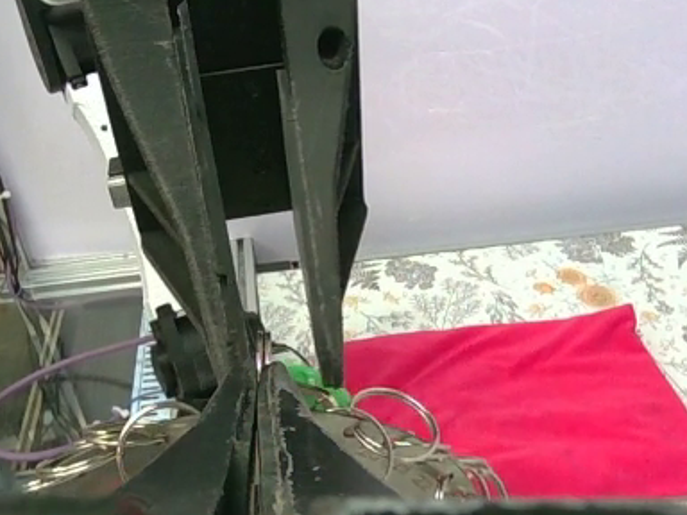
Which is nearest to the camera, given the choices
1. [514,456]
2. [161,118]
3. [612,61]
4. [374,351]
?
[161,118]

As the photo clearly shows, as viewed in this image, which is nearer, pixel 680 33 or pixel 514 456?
pixel 514 456

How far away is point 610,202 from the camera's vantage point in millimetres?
930

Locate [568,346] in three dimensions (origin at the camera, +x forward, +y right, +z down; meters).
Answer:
(0.683, 0.209, 0.084)

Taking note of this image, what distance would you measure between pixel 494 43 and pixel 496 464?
1.492 feet

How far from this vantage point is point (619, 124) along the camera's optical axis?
86.8 cm

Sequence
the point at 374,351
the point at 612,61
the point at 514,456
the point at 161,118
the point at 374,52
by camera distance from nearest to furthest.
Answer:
the point at 161,118
the point at 514,456
the point at 374,351
the point at 374,52
the point at 612,61

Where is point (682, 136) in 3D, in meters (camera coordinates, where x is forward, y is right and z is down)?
(0.891, 0.402, -0.144)

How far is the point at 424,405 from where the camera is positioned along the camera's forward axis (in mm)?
643

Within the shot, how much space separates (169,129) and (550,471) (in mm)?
495

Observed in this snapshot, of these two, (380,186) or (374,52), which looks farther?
(380,186)

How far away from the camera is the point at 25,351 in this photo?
0.73 metres

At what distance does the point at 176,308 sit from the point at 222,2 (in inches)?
15.47

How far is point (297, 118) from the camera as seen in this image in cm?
16.7

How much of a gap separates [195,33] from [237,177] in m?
0.04

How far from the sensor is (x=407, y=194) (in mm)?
877

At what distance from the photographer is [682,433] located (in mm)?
594

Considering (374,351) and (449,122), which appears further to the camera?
(449,122)

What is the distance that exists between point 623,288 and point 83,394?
57.8cm

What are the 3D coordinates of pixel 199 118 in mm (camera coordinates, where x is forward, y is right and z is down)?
(168, -35, -34)

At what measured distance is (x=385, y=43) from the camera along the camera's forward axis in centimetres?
76.9

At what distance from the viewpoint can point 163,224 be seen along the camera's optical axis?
0.19 m

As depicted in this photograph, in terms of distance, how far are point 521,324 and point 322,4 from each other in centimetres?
59.7
